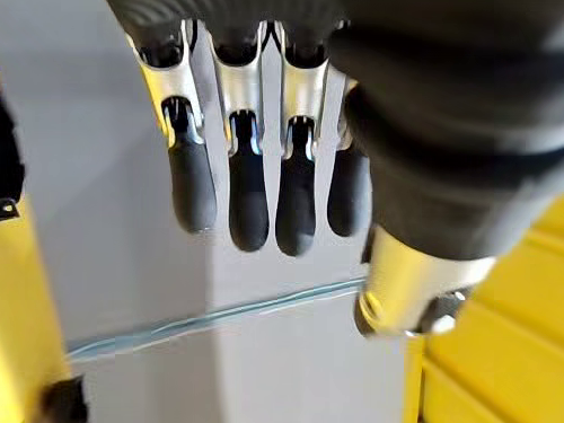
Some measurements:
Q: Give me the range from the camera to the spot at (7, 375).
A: 29.3 centimeters
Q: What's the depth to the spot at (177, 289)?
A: 78.4 centimeters
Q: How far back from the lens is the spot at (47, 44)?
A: 59.4 centimeters
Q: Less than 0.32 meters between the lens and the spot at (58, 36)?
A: no
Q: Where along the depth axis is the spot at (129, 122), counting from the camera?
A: 66.9 centimeters
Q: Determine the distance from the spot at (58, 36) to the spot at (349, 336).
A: 103.1 centimeters
